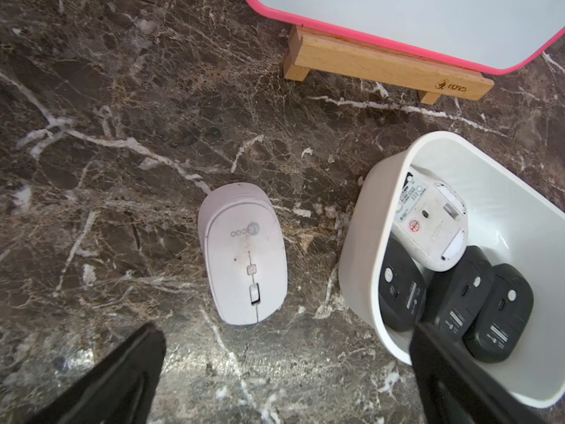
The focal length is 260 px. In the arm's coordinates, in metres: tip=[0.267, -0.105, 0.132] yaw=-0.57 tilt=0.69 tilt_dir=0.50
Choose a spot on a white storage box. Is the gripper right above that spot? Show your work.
White storage box: pixel (523, 232)
Where the gripper would land: (237, 284)
Error right in the image ≈ 0.310 m
Error up in the image ≈ 0.029 m
Image right, in the arm's axes = (cos(yaw), sin(yaw)) = (cos(-0.57), sin(-0.57)) = (0.842, -0.540)
Image up, in the arm's axes = (-sin(yaw), cos(yaw)) = (0.540, 0.842)
Move = error right · image right + error up · image up = 0.310 · (0.842, -0.540) + 0.029 · (0.540, 0.842) = (0.277, -0.143) m
Target = tip + move = (0.267, -0.105) + (0.277, -0.143) = (0.544, -0.248) m
Length of the move = √(0.277² + (-0.143)²) = 0.312 m
Lined up (within 0.02 m)? 0.312 ≥ 0.02, so no
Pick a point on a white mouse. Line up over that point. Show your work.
White mouse: pixel (242, 244)
Where the gripper would land: (237, 284)
Error right in the image ≈ 0.002 m
Error up in the image ≈ 0.026 m
Image right, in the arm's axes = (cos(yaw), sin(yaw)) = (cos(-0.57), sin(-0.57)) = (0.842, -0.540)
Image up, in the arm's axes = (-sin(yaw), cos(yaw)) = (0.540, 0.842)
Move = error right · image right + error up · image up = 0.002 · (0.842, -0.540) + 0.026 · (0.540, 0.842) = (0.016, 0.021) m
Target = tip + move = (0.267, -0.105) + (0.016, 0.021) = (0.283, -0.084) m
Length of the move = √(0.016² + 0.021²) = 0.026 m
Already lined up (within 0.02 m)? 0.026 ≥ 0.02, so no
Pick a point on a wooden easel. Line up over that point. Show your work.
Wooden easel: pixel (323, 51)
Where the gripper would land: (237, 284)
Error right in the image ≈ 0.049 m
Error up in the image ≈ 0.148 m
Image right, in the arm's axes = (cos(yaw), sin(yaw)) = (cos(-0.57), sin(-0.57)) = (0.842, -0.540)
Image up, in the arm's axes = (-sin(yaw), cos(yaw)) = (0.540, 0.842)
Move = error right · image right + error up · image up = 0.049 · (0.842, -0.540) + 0.148 · (0.540, 0.842) = (0.121, 0.098) m
Target = tip + move = (0.267, -0.105) + (0.121, 0.098) = (0.388, -0.007) m
Length of the move = √(0.121² + 0.098²) = 0.156 m
Already lined up (within 0.02 m)? 0.156 ≥ 0.02, so no
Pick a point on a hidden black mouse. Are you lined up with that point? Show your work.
Hidden black mouse: pixel (401, 279)
Where the gripper would land: (237, 284)
Error right in the image ≈ 0.136 m
Error up in the image ≈ -0.005 m
Image right, in the arm's axes = (cos(yaw), sin(yaw)) = (cos(-0.57), sin(-0.57)) = (0.842, -0.540)
Image up, in the arm's axes = (-sin(yaw), cos(yaw)) = (0.540, 0.842)
Move = error right · image right + error up · image up = 0.136 · (0.842, -0.540) + (-0.005) · (0.540, 0.842) = (0.112, -0.078) m
Target = tip + move = (0.267, -0.105) + (0.112, -0.078) = (0.379, -0.183) m
Length of the move = √(0.112² + (-0.078)²) = 0.136 m
Lined up (within 0.02 m)? 0.136 ≥ 0.02, so no
